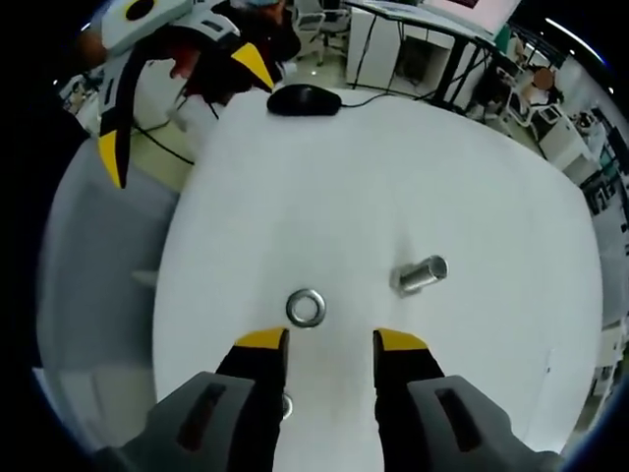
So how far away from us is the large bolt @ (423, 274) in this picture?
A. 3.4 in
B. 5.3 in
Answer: B. 5.3 in
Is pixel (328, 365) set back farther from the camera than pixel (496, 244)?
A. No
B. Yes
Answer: A. No
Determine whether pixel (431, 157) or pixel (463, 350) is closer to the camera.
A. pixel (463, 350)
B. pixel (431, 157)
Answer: A. pixel (463, 350)
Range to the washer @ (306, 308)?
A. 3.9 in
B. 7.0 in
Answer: B. 7.0 in
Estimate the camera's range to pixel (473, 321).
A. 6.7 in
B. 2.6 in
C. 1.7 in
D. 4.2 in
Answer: A. 6.7 in
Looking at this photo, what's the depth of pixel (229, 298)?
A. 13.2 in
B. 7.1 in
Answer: B. 7.1 in
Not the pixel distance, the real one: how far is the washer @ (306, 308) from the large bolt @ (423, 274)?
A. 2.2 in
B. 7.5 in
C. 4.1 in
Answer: C. 4.1 in
